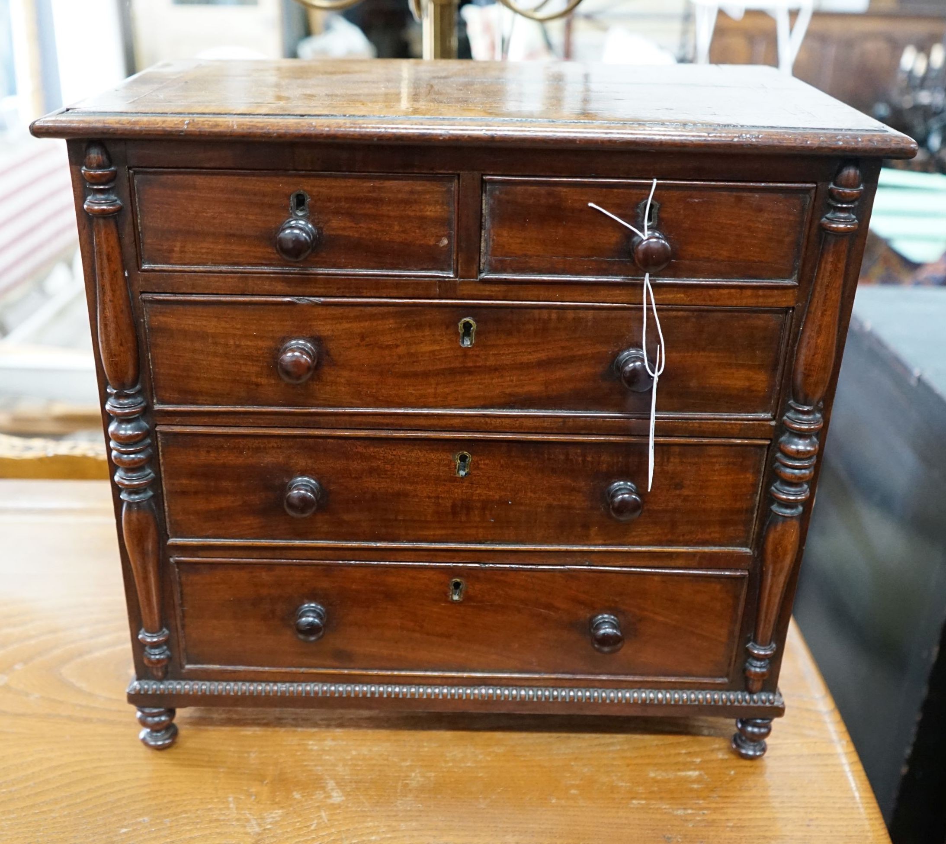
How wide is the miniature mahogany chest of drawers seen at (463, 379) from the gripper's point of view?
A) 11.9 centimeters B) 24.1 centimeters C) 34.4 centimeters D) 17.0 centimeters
C)
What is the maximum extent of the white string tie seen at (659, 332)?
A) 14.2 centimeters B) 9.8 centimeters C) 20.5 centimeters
A)
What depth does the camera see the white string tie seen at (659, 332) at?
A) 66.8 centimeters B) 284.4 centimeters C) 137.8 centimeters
A)
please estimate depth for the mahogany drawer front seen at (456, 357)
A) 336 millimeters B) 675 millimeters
B)
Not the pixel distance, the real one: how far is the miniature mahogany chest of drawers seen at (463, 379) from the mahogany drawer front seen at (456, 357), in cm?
1.2 centimeters
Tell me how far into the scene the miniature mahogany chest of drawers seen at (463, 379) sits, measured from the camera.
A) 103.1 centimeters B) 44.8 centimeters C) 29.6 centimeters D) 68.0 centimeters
D)
